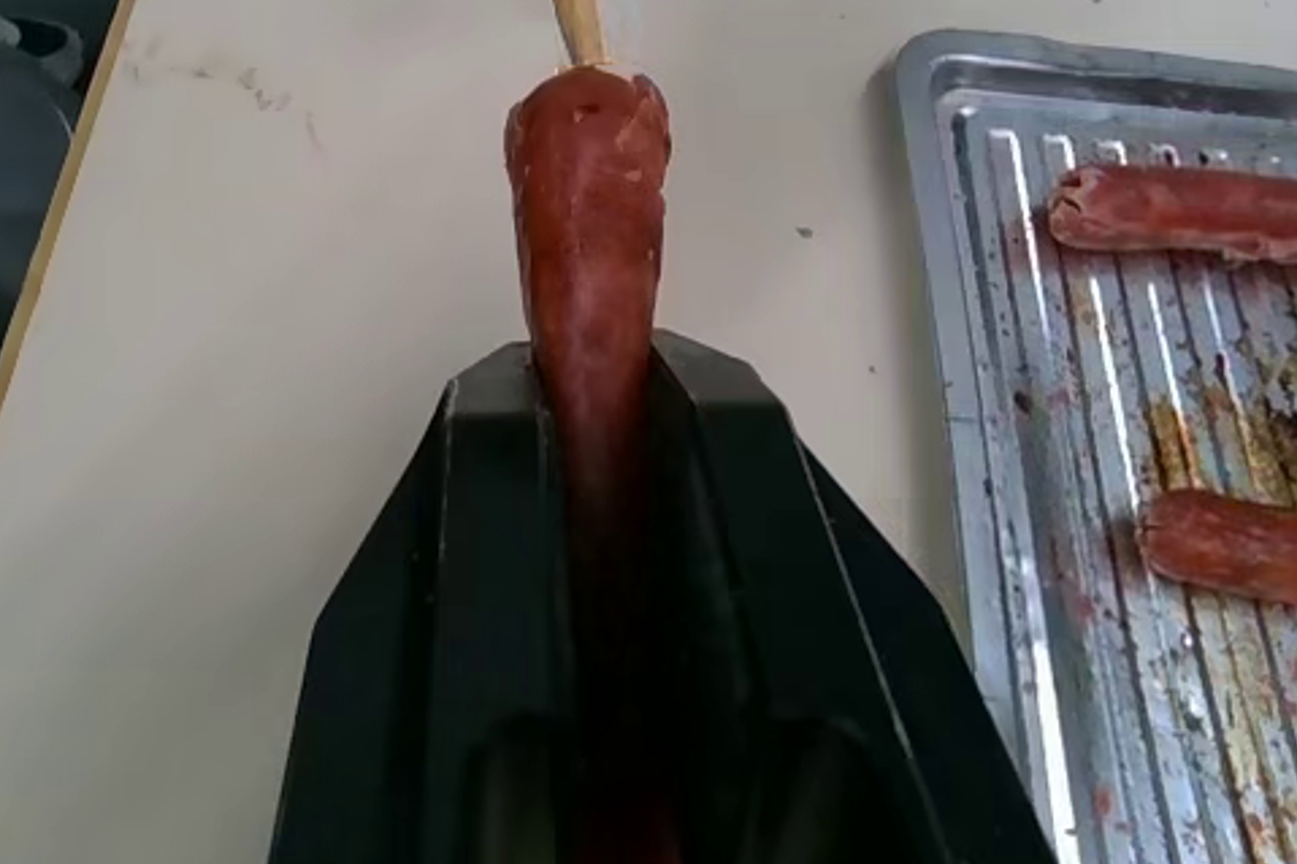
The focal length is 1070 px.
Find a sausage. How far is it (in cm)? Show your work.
Position in the image: (1249, 551)
Edge pixels: (1275, 599), (1290, 511)
Span in the image = √((1290 - 1275)² + (599 - 511)²) = 89 px
True span ≈ 1.6 cm
Distance = focal length · true span / span in the image = 1070 · 1.6 / 89 = 19.2 cm
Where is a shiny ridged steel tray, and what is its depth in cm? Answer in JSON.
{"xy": [1214, 748], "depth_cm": 18.3}
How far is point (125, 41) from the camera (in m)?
0.230
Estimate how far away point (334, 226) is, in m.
0.214
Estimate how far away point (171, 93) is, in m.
0.225
